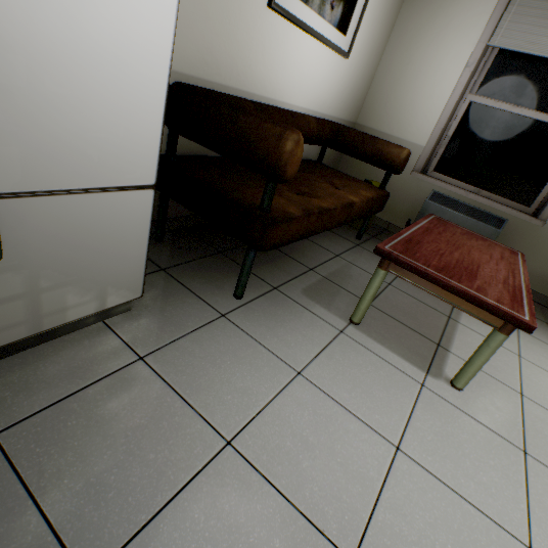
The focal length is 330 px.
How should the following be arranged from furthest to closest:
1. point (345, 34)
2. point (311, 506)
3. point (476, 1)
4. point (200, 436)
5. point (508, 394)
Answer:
point (476, 1)
point (345, 34)
point (508, 394)
point (200, 436)
point (311, 506)

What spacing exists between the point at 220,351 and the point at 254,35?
6.52ft

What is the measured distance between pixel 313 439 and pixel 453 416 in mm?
804

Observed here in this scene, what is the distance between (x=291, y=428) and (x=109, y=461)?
641mm

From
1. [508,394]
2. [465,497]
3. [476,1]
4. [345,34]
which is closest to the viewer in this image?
[465,497]

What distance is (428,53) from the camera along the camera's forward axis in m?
3.42

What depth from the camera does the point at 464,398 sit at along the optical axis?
5.77ft

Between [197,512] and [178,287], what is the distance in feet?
3.68

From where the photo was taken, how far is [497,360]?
220cm

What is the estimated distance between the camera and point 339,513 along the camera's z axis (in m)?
1.06

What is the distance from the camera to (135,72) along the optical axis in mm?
984

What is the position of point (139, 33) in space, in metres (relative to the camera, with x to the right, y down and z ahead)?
(-0.39, -0.69, 0.94)

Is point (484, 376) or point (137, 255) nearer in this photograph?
point (137, 255)

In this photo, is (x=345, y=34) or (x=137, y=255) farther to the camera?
(x=345, y=34)

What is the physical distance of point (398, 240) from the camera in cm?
199

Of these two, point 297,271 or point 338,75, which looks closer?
point 297,271

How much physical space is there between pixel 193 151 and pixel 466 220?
9.50 ft

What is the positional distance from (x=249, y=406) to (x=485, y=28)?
3945mm

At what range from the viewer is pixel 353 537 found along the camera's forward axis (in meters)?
1.01

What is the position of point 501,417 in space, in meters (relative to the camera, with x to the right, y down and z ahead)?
(1.18, 0.75, 1.71)

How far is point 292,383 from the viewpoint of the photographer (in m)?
1.48

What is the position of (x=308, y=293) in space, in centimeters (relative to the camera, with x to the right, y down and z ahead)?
(23, 14, 220)

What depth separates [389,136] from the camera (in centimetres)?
383
